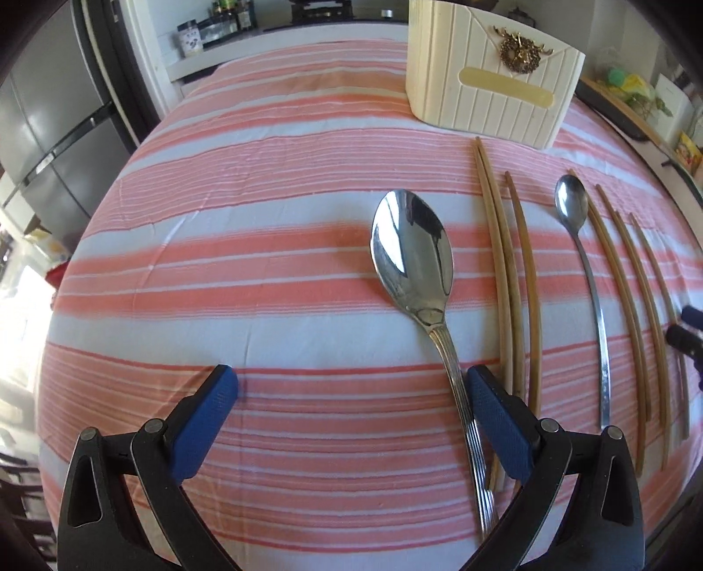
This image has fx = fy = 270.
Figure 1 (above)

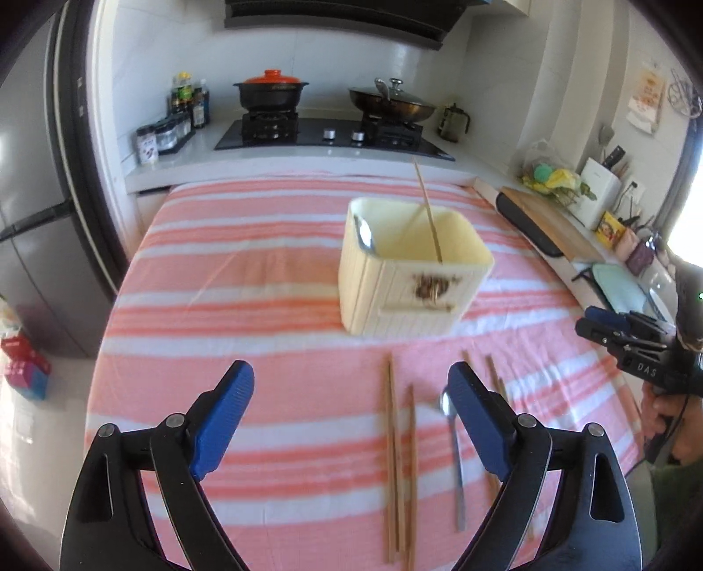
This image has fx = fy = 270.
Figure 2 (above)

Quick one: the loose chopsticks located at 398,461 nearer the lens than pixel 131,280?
Yes.

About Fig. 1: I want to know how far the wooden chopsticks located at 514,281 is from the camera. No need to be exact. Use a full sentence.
Seen from the camera, the wooden chopsticks located at 514,281 lie at a depth of 128 mm.

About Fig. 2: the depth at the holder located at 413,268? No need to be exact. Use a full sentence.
Looking through the camera, the holder located at 413,268 is about 254 mm away.

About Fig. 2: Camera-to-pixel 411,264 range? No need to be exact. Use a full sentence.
From the lens, pixel 411,264 is about 251 mm away.

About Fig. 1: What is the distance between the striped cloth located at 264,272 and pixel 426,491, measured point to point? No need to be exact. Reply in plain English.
Straight-line distance, the striped cloth located at 264,272 to pixel 426,491: 128 mm.

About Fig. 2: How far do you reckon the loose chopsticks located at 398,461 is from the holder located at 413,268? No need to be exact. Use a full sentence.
Taking depth into account, the loose chopsticks located at 398,461 and the holder located at 413,268 are 195 mm apart.

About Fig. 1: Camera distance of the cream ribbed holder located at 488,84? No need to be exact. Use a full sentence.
From the lens, the cream ribbed holder located at 488,84 is about 156 mm away.

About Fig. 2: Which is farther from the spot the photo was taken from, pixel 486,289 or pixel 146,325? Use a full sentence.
Seen from the camera, of pixel 486,289 and pixel 146,325 the further one is pixel 486,289.

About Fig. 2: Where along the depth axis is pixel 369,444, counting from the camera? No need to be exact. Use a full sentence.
Seen from the camera, pixel 369,444 lies at a depth of 242 mm.

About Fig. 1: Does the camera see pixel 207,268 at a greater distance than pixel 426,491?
Yes.

